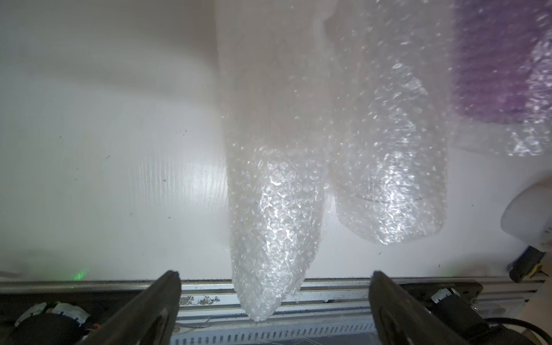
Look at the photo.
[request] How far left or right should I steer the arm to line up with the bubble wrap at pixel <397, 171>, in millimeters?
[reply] 93 millimeters to the right
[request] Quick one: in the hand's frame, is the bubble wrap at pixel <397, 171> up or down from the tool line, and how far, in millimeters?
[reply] 22 millimeters up
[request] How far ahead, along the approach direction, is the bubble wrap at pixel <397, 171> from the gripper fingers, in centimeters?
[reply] approximately 6.7 centimeters
